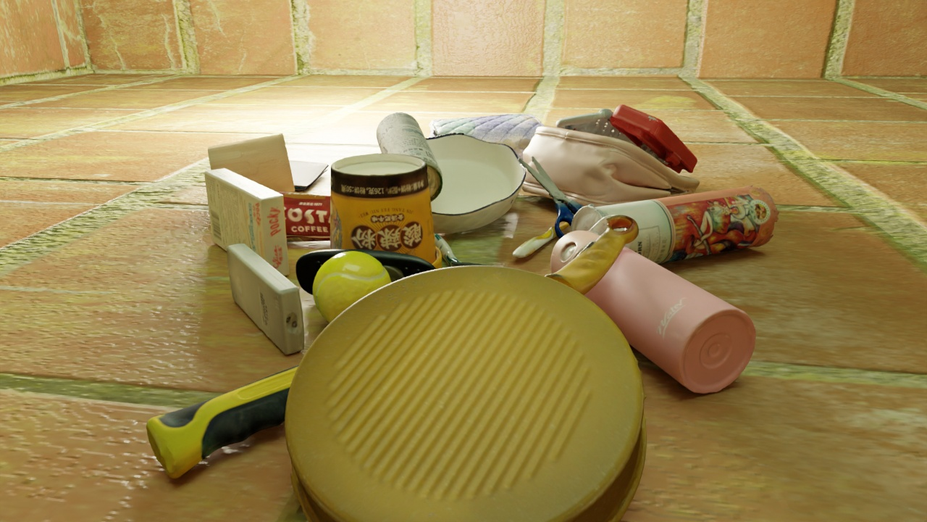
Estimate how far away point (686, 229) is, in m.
0.657
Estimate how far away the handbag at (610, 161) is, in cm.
91.0
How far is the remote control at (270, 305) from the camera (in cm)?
56.2
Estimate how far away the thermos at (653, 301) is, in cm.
53.5
